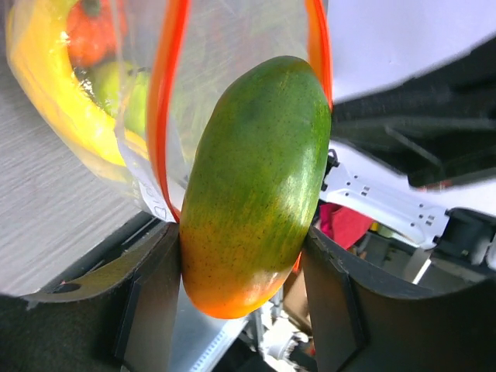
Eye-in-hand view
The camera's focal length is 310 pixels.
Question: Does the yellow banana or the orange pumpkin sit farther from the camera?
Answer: Between the orange pumpkin and the yellow banana, the one that lies farther from the camera is the orange pumpkin.

